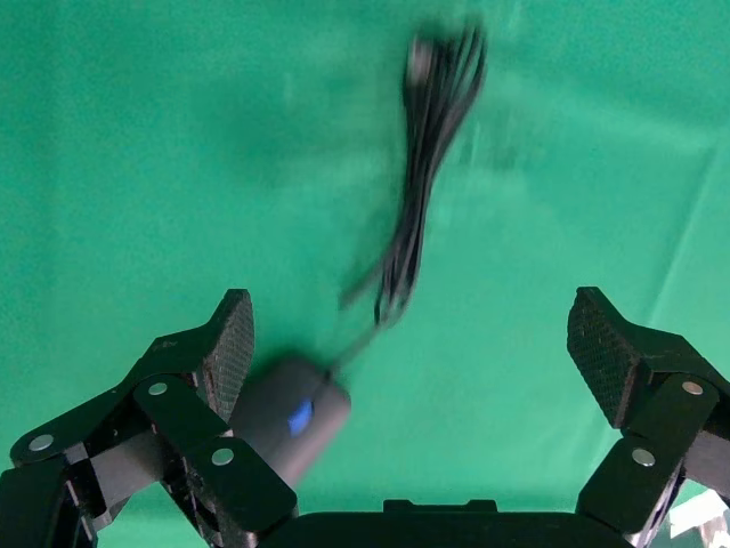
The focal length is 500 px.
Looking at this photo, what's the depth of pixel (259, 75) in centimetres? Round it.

23 cm

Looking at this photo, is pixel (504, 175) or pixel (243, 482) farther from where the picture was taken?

pixel (504, 175)

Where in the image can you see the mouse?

(289, 417)

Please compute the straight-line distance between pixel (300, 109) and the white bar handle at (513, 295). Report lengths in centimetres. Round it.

white bar handle not found

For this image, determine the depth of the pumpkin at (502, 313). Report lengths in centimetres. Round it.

not in frame

